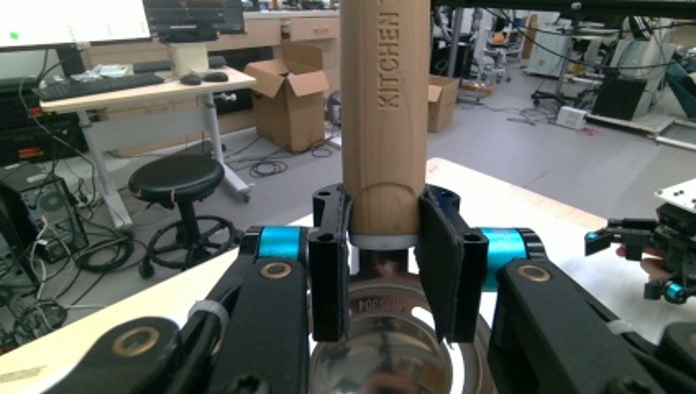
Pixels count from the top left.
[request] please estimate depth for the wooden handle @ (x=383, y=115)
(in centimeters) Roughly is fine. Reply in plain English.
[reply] The distance between the lens and the wooden handle @ (x=383, y=115) is 9 cm.
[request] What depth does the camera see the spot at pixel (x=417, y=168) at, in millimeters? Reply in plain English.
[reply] The spot at pixel (x=417, y=168) is at a depth of 96 mm.
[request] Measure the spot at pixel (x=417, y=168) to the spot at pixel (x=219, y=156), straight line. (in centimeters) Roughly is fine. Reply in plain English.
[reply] The distance of the spot at pixel (x=417, y=168) from the spot at pixel (x=219, y=156) is about 208 cm.
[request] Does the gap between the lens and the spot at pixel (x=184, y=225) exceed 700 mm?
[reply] Yes.
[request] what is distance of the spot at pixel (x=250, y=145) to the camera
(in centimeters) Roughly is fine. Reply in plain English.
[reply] The spot at pixel (x=250, y=145) has a depth from the camera of 259 cm.
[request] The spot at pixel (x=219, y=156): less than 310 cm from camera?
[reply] Yes.
